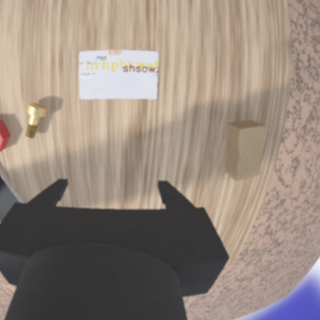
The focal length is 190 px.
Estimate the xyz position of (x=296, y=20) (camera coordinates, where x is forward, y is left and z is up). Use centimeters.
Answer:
(99.4, -117.3, 108.7)

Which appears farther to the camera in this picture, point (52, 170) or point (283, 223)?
point (283, 223)

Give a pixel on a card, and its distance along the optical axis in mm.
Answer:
(118, 74), 188 mm

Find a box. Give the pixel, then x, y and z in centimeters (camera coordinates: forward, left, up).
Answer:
(244, 149), at (22.1, -10.5, 1.2)

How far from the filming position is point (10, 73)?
156mm

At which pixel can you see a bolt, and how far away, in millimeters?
[34,118], 170 millimeters

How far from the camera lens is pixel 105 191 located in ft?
0.786

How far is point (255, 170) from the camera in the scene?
23.8 centimetres

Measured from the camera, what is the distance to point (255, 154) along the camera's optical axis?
22.8 centimetres

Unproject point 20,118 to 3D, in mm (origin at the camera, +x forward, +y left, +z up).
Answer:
(180, 162, 50)

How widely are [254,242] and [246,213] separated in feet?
6.370

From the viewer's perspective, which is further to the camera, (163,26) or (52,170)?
(52,170)

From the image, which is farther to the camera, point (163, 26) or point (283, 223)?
point (283, 223)

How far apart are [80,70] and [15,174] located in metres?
0.162

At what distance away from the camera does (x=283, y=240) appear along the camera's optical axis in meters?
2.014

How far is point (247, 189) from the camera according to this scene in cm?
28.9

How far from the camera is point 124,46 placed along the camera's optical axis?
7.00 inches

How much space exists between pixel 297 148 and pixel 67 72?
185.1cm

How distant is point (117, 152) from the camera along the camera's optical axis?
0.223 metres

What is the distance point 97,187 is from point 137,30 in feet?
0.638
